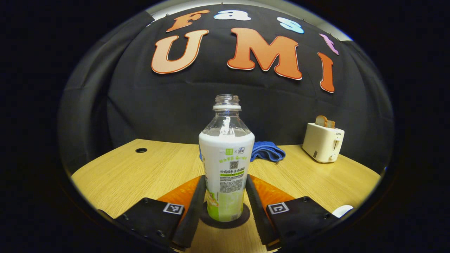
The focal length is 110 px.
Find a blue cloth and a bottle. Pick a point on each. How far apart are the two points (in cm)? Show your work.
Blue cloth: at (266, 150), depth ≈ 37.7 cm
Bottle: at (225, 137), depth ≈ 9.1 cm
Difference across the image ≈ 16.9 cm
Depth difference = 37.7 − 9.1 = 28.6 cm
Distance = √(difference across the image² + depth difference²) = √(16.9² + 28.6²) = 33.2 cm
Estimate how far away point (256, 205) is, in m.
0.075
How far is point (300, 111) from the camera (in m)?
0.465
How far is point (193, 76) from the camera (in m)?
0.406
